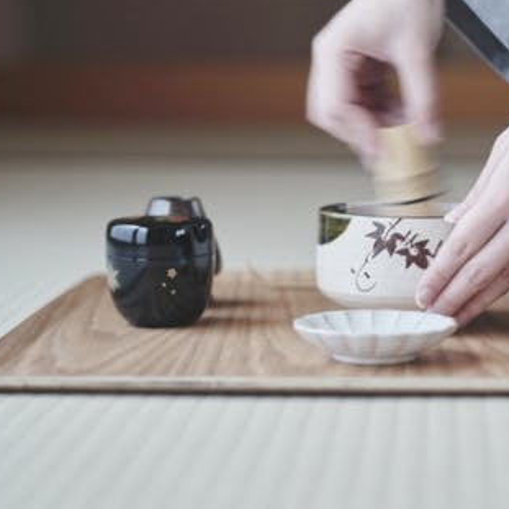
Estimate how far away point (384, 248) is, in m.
1.225
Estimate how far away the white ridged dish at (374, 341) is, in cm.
108.5
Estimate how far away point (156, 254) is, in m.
1.230
